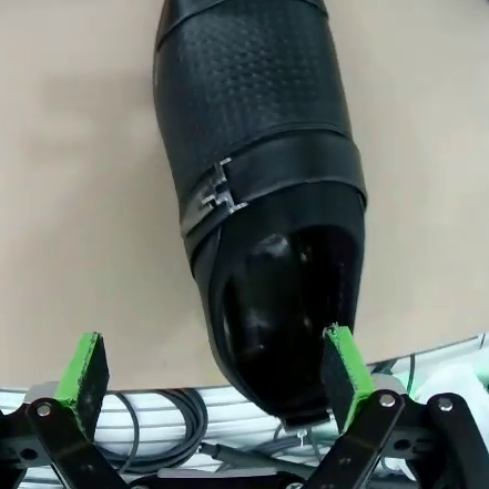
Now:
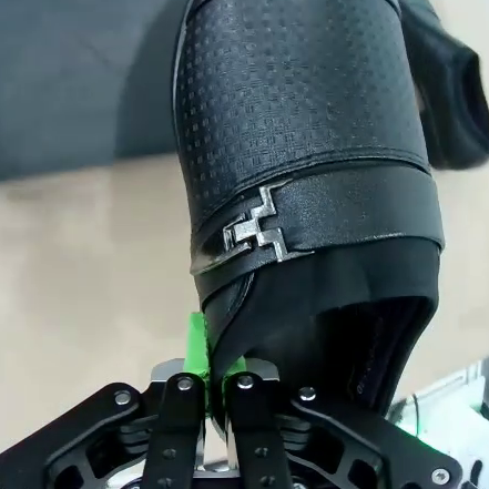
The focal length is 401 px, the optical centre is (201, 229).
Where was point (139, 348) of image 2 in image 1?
out of view
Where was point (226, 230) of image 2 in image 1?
moved
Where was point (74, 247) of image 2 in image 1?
out of view
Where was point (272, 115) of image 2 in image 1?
moved
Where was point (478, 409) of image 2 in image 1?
[486, 382]
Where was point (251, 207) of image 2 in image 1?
moved
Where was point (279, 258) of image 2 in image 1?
moved
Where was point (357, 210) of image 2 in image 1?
moved
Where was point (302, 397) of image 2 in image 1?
on the gripper
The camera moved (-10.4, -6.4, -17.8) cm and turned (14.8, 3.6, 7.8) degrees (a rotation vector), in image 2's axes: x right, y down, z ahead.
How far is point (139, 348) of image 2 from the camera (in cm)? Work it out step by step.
Match in image 1: out of view, so can't triangulate
Depth by eye ≈ 37.8 cm
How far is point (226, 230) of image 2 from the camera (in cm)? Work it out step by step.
Match in image 1: it moved, so can't triangulate
Depth by eye ≈ 11.2 cm
